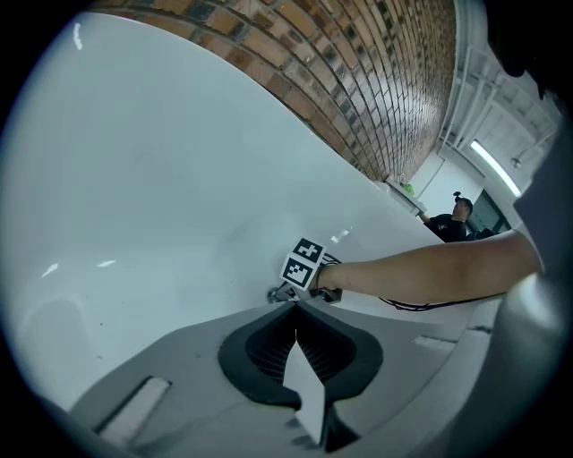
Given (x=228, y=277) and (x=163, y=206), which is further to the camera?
(x=228, y=277)

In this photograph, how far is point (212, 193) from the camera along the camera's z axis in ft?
0.878

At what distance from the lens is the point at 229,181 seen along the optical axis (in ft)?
0.911

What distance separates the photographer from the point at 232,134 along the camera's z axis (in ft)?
0.722

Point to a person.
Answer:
[454,220]

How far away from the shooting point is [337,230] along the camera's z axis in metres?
0.448

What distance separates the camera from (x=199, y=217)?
27.4cm

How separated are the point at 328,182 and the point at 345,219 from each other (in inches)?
5.44

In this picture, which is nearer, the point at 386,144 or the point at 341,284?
the point at 341,284

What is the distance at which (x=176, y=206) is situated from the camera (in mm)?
226

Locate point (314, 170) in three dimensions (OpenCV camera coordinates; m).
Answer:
(0.081, -0.180, 0.387)

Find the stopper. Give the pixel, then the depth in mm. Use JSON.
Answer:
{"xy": [280, 294], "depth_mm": 335}

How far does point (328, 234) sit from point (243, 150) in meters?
0.360

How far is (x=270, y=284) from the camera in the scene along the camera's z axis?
38.6 centimetres

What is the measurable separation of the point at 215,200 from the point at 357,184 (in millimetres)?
420

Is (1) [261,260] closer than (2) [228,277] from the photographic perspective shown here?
No

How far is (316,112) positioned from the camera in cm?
33.1

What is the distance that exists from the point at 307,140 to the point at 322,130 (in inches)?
5.43

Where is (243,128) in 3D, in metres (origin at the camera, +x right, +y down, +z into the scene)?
(-0.087, -0.202, 0.225)

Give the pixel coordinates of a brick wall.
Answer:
[358, 80]
